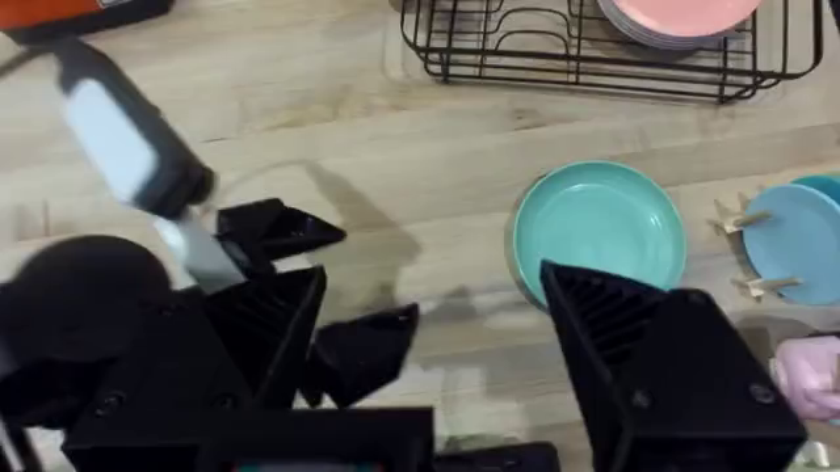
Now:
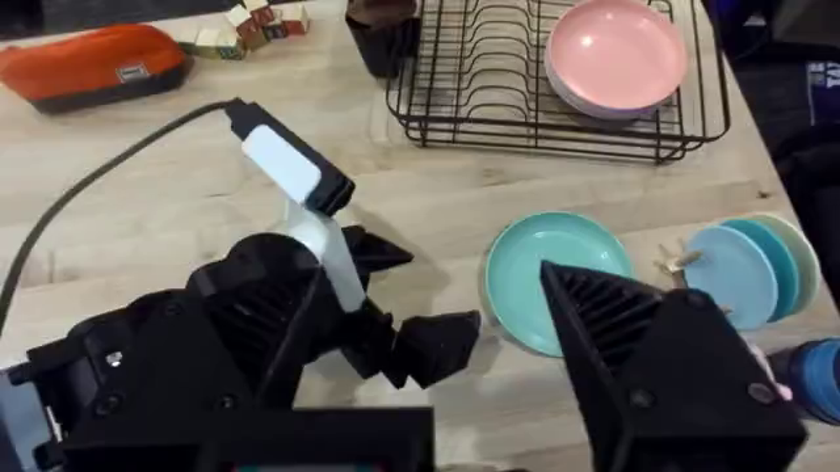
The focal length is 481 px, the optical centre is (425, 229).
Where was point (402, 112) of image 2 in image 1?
[420, 40]
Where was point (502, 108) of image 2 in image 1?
[538, 35]
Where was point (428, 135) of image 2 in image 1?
[450, 70]
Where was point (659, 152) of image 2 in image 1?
[725, 90]
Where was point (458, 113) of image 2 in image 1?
[486, 42]
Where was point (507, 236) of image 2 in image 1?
[539, 190]
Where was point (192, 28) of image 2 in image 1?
out of view
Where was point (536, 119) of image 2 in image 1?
[578, 49]
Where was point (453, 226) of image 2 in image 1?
[478, 176]
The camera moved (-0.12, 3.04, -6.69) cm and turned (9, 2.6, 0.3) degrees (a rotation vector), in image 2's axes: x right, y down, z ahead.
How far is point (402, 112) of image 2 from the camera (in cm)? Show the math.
Match in image 1: (420, 40)
Lens distortion: small
With the camera's turn undone = (420, 40) rotated by (-9, -2.6, -0.3) degrees = (398, 123)
Shift in y = 123 - 112 = 11 px
Pixels from centre = 123 - 229 = -106 px
Depth = (focal length * move down - pixels from centre * move ahead) / shift = (481 * 3.04 - (-106) * (-6.69)) / 11 = (1462.24 - 709.14) / 11 = 753.1 / 11 = 68.5 cm
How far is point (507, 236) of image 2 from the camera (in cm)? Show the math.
Match in image 1: (539, 190)
Lens distortion: small
With the camera's turn undone = (539, 190) rotated by (-9, -2.6, -0.3) degrees = (516, 265)
Shift in y = 265 - 236 = 29 px
Pixels from centre = 265 - 229 = 36 px
Depth = (focal length * move down - pixels from centre * move ahead) / shift = (481 * 3.04 - 36 * (-6.69)) / 29 = (1462.24 - (-240.84)) / 29 = 1703.08 / 29 = 58.7 cm
